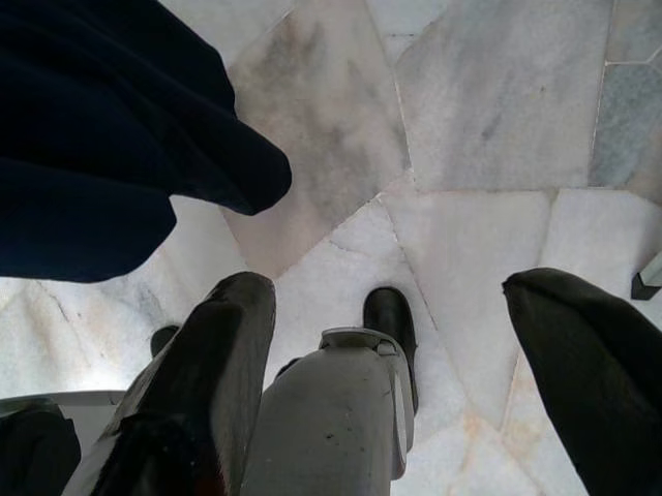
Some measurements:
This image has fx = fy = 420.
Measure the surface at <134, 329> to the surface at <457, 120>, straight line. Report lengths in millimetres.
They're about 615 millimetres apart.

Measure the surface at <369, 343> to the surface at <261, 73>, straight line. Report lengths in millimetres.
They're about 485 millimetres apart.

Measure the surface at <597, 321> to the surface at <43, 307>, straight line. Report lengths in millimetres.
They're about 876 millimetres apart.

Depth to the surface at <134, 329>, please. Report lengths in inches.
Approximately 27.5 inches.

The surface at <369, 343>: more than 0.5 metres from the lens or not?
No

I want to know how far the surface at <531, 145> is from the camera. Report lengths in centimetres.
I'd say 58.1 centimetres.

